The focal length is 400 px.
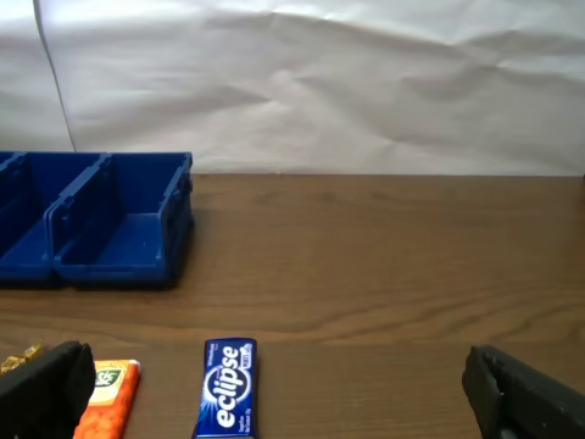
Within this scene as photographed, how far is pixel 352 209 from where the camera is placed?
53.6 centimetres

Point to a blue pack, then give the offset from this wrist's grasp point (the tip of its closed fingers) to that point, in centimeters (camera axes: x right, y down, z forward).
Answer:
[227, 389], offset (-4.1, 8.1, 16.1)

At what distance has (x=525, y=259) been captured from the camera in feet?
1.452

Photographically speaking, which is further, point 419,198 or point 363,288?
point 419,198

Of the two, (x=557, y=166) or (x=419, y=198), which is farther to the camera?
(x=557, y=166)

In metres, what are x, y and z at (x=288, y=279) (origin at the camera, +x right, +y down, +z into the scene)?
(-0.004, 0.060, 0.400)

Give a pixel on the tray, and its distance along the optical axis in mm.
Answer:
[48,220], 343 mm

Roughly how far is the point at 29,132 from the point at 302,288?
480 mm

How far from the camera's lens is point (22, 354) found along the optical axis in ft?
1.005

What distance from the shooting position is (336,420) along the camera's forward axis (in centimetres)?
26.7

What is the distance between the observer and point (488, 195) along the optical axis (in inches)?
22.90

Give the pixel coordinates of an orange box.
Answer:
[111, 390]

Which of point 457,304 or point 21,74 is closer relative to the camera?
point 457,304

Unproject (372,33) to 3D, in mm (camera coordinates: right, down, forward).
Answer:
(104, -244, 527)

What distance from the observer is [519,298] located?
38.4 centimetres

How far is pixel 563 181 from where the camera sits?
63.9cm

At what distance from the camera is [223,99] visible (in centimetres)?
56.4

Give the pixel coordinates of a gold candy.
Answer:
[18,361]

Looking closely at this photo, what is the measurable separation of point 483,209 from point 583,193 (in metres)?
0.183

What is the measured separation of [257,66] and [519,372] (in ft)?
1.734

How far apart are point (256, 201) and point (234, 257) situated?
0.135 metres
